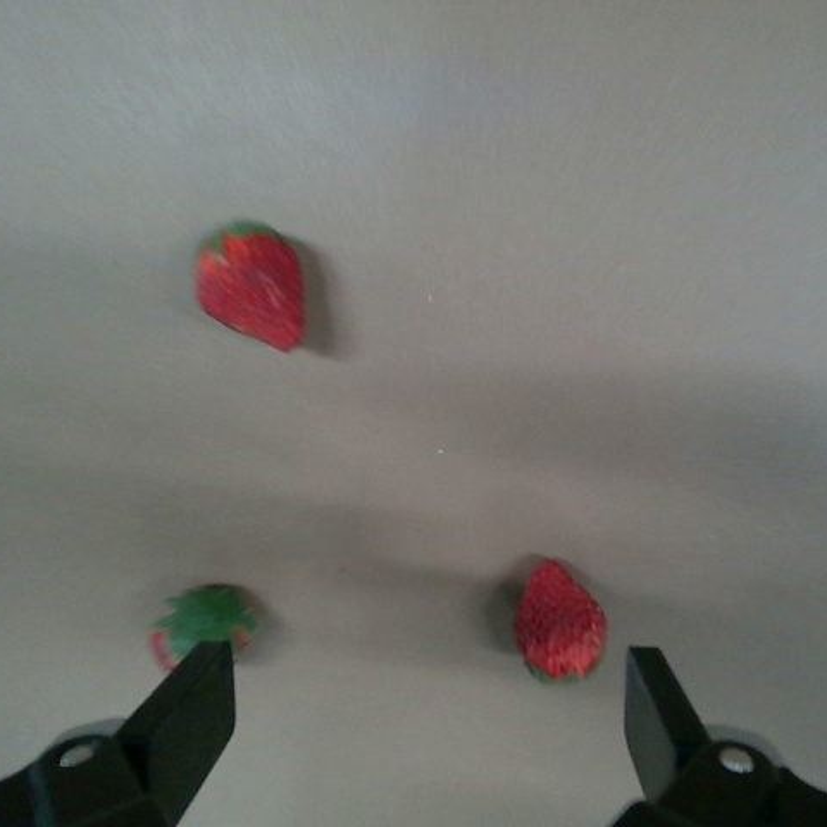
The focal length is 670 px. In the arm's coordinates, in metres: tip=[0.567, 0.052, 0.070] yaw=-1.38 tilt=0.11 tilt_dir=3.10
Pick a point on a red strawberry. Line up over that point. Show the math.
Red strawberry: pixel (247, 267)
Going straight down, the gripper lands at: (452, 536)
Offset right in the image ≈ -0.056 m
Offset up in the image ≈ 0.094 m
Image right, in the arm's axes = (cos(yaw), sin(yaw)) = (cos(-1.38), sin(-1.38)) = (0.190, -0.982)
Image up, in the arm's axes = (-sin(yaw), cos(yaw)) = (0.982, 0.190)
Move = offset right × image right + offset up × image up = -0.056 × (0.190, -0.982) + 0.094 × (0.982, 0.190) = (0.082, 0.073) m
Target = tip + move = (0.567, 0.052) + (0.082, 0.073) = (0.649, 0.125) m
Distance to move = √(0.082² + 0.073²) = 0.110 m
Already lined up (within 0.02 m)? 0.110 ≥ 0.02, so no
